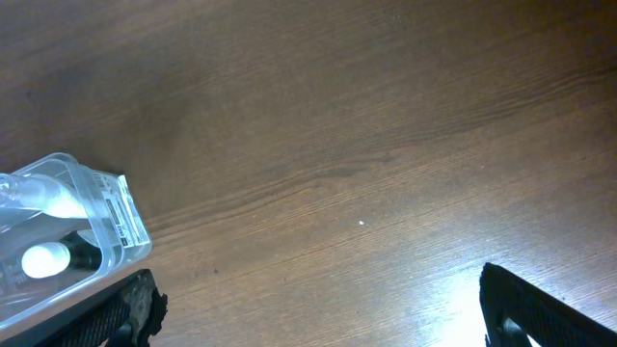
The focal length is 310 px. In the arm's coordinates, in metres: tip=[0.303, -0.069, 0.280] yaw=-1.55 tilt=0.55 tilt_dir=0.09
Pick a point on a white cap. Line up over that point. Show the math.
White cap: at (45, 259)
Going straight down, the gripper lands at: (317, 230)
Gap right in the image ~ -0.246 m
Gap up in the image ~ -0.022 m
Image right, in the arm's axes = (cos(yaw), sin(yaw)) = (cos(-1.55), sin(-1.55)) = (0.021, -1.000)
Image up, in the arm's axes = (-sin(yaw), cos(yaw)) = (1.000, 0.021)
Move = gap right * image right + gap up * image up = -0.246 * (0.021, -1.000) + (-0.022) * (1.000, 0.021) = (-0.027, 0.246) m
New position = tip + move = (0.303, -0.069) + (-0.027, 0.246) = (0.276, 0.177) m
Distance to move = sqrt((-0.027)**2 + 0.246**2) = 0.247 m
Lined up already (within 0.02 m)? 0.247 >= 0.02, so no
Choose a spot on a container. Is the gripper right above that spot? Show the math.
Container: at (110, 226)
Going straight down, the gripper lands at: (317, 230)
Gap right in the image ~ -0.215 m
Gap up in the image ~ 0.005 m
Image right, in the arm's axes = (cos(yaw), sin(yaw)) = (cos(-1.55), sin(-1.55)) = (0.021, -1.000)
Image up, in the arm's axes = (-sin(yaw), cos(yaw)) = (1.000, 0.021)
Move = gap right * image right + gap up * image up = -0.215 * (0.021, -1.000) + 0.005 * (1.000, 0.021) = (0.000, 0.215) m
New position = tip + move = (0.303, -0.069) + (0.000, 0.215) = (0.303, 0.146) m
Distance to move = sqrt(0.000**2 + 0.215**2) = 0.215 m
Lined up (within 0.02 m)? 0.215 >= 0.02, so no
